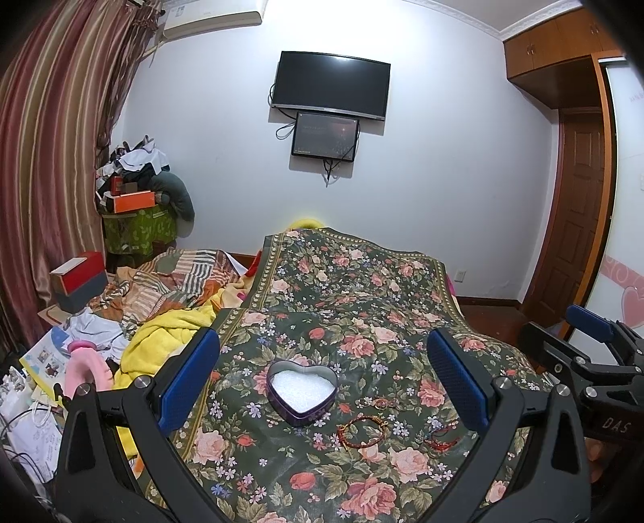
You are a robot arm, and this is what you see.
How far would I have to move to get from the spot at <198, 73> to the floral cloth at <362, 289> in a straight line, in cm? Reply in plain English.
My estimate is 186 cm.
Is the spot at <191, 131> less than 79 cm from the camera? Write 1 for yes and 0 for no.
0
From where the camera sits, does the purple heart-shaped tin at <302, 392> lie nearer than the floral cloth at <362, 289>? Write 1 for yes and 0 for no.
1
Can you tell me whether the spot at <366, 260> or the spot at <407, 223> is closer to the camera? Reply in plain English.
The spot at <366, 260> is closest.
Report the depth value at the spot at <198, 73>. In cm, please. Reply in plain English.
126 cm.
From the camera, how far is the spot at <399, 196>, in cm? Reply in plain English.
It's 160 cm away.
